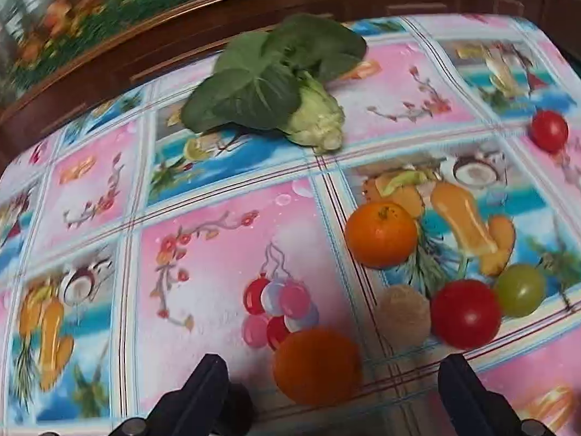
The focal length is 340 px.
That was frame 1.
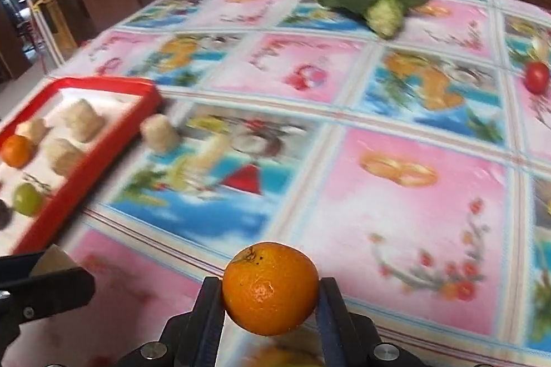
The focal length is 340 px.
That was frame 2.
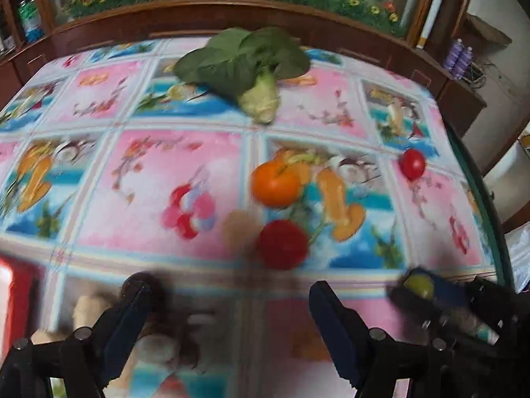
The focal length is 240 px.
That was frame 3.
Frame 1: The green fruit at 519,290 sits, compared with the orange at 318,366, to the right in the photo.
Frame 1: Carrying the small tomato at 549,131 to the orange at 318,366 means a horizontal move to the left in the frame.
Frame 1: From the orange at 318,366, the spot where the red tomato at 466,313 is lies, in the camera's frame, 2 inches right, 1 inch up and 0 inches forward.
